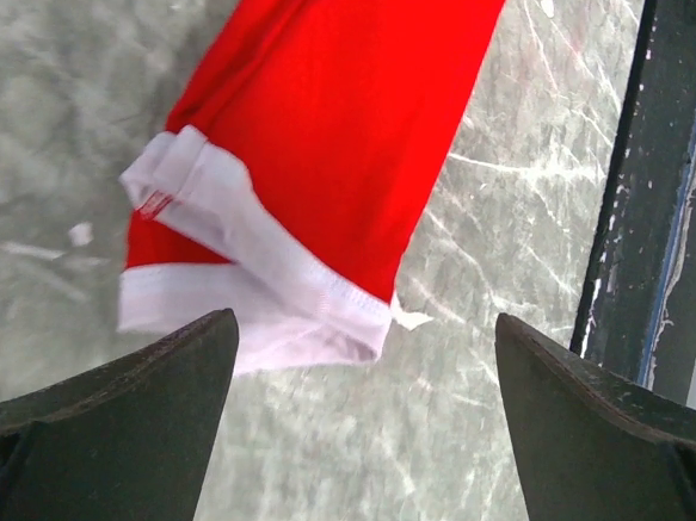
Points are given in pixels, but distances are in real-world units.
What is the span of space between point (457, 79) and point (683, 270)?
0.221 meters

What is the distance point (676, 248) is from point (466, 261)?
0.558ft

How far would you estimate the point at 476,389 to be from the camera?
10.50 inches

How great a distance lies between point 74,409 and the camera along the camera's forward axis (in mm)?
80

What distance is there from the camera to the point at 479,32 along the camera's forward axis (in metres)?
0.227

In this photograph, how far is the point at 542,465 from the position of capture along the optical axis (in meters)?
0.101

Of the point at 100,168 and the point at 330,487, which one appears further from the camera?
the point at 330,487

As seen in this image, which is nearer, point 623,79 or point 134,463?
point 134,463

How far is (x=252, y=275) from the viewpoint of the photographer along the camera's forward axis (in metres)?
0.201

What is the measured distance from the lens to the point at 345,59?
0.643 feet

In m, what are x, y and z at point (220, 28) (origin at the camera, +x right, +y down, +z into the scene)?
(-0.047, -0.087, 0.196)

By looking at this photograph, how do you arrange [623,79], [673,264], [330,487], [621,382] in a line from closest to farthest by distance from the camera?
[621,382] → [330,487] → [623,79] → [673,264]

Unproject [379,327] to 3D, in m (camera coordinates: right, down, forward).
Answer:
(0.013, 0.027, 0.209)

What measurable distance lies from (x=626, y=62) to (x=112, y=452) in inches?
12.74

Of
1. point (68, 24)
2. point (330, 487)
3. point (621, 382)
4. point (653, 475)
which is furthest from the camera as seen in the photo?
point (330, 487)

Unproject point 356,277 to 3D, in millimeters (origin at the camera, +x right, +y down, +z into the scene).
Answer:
(4, 7, 209)

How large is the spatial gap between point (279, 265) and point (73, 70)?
94 millimetres

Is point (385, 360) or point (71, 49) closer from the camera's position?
point (71, 49)

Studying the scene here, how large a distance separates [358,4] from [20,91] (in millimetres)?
119

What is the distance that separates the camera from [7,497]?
2.49 inches

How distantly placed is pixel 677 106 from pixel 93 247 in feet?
1.113

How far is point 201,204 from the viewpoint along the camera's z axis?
6.78 inches

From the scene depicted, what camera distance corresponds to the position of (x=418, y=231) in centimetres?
24.1
